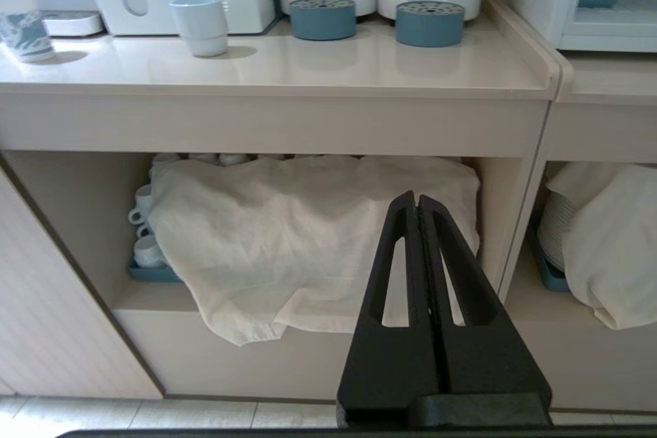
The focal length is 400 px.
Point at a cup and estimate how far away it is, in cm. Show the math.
Pixel: (204, 43)
Opposite edges: (178, 32), (226, 20)
Apparent size = sqrt((226 - 178)**2 + (32 - 20)**2) = 49 px
True size ~ 7.4 cm
Distance = focal length * true size / apparent size = 400 * 7.4 / 49 = 60.4 cm
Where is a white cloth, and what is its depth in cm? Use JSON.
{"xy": [267, 224], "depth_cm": 82.6}
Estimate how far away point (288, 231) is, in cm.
82.1
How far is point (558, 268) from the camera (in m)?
0.910
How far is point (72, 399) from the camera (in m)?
1.109
